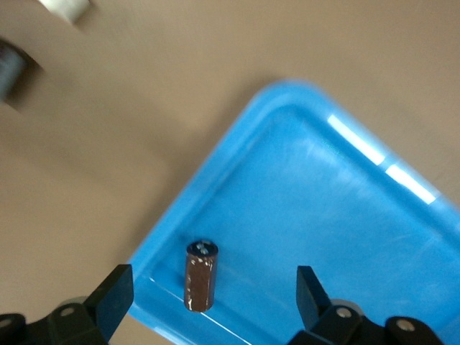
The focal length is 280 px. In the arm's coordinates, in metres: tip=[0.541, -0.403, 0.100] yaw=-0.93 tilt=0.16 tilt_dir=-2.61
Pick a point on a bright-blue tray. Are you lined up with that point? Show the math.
Bright-blue tray: pixel (299, 187)
Where the gripper would land: (223, 214)
Offset right in the picture ≈ 0.071 m
Offset up in the picture ≈ 0.026 m
Picture right, in the arm's axes = (cos(yaw), sin(yaw)) = (cos(-0.93), sin(-0.93)) = (0.598, -0.802)
Picture up, in the arm's axes = (-sin(yaw), cos(yaw)) = (0.802, 0.598)
Move = offset right × picture right + offset up × picture up = 0.071 × (0.598, -0.802) + 0.026 × (0.802, 0.598) = (0.063, -0.041) m
Target = tip + move = (0.541, -0.403) + (0.063, -0.041) = (0.604, -0.444) m
Distance to move = √(0.063² + (-0.041)²) = 0.075 m
Lined up (within 0.02 m)? 0.075 ≥ 0.02, so no
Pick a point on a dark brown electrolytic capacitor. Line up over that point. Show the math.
Dark brown electrolytic capacitor: pixel (202, 251)
Where the gripper would land: (223, 214)
Offset right in the picture ≈ -0.018 m
Offset up in the picture ≈ -0.026 m
Picture right, in the arm's axes = (cos(yaw), sin(yaw)) = (cos(-0.93), sin(-0.93)) = (0.598, -0.802)
Picture up, in the arm's axes = (-sin(yaw), cos(yaw)) = (0.802, 0.598)
Move = offset right × picture right + offset up × picture up = -0.018 × (0.598, -0.802) + (-0.026) × (0.802, 0.598) = (-0.032, -0.001) m
Target = tip + move = (0.541, -0.403) + (-0.032, -0.001) = (0.509, -0.404) m
Distance to move = √((-0.032)² + (-0.001)²) = 0.032 m
Lined up already (within 0.02 m)? 0.032 ≥ 0.02, so no
